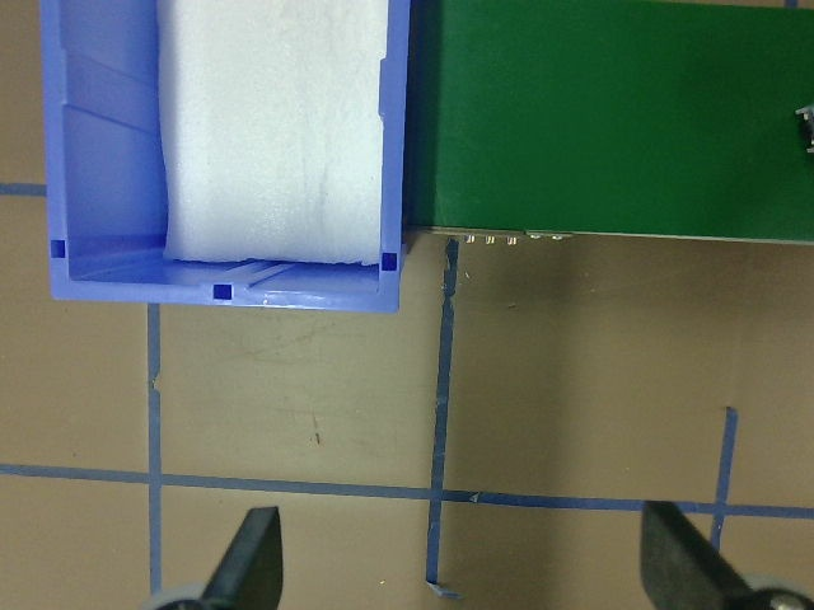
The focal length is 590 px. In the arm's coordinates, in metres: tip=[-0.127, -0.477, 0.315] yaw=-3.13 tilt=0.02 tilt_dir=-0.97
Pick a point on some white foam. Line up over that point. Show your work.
White foam: at (270, 83)
Going straight down, the gripper lands at: (432, 338)
Error right in the image ~ -0.113 m
Error up in the image ~ 0.193 m
Image right, in the arm's axes = (cos(yaw), sin(yaw)) = (cos(-3.13), sin(-3.13)) = (-1.000, -0.012)
Image up, in the arm's axes = (-sin(yaw), cos(yaw)) = (0.012, -1.000)
Move = error right * image right + error up * image up = -0.113 * (-1.000, -0.012) + 0.193 * (0.012, -1.000) = (0.115, -0.192) m
Target = tip + move = (-0.127, -0.477) + (0.115, -0.192) = (-0.012, -0.669) m
Length of the move = sqrt(0.115**2 + (-0.192)**2) = 0.224 m
Already lined up (within 0.02 m)? 0.224 >= 0.02, so no
